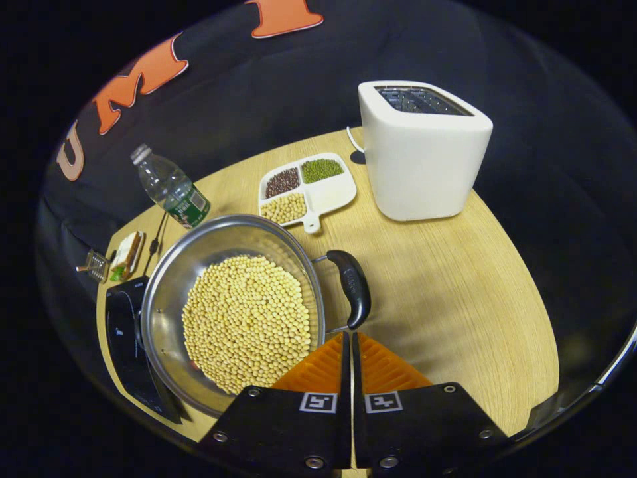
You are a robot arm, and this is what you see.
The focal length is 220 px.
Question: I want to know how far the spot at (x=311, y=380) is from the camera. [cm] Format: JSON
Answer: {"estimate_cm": 8.2}

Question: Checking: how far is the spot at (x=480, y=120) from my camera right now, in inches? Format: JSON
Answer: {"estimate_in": 4.9}

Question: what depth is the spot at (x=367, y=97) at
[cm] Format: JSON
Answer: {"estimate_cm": 18.7}

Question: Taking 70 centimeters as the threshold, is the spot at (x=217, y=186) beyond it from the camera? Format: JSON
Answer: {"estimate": false}

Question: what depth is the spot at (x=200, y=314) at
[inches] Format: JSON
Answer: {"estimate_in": 10.2}

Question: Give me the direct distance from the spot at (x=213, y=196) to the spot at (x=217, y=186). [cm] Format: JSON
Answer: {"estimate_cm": 4.2}

